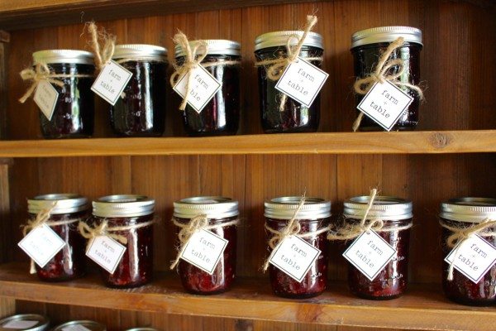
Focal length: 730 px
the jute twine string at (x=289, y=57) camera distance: 747mm
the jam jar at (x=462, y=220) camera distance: 733mm
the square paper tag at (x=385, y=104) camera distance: 727mm
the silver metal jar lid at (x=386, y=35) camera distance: 735mm
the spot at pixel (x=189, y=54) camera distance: 770mm
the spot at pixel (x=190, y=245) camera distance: 774mm
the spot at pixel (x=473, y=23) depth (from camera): 815mm
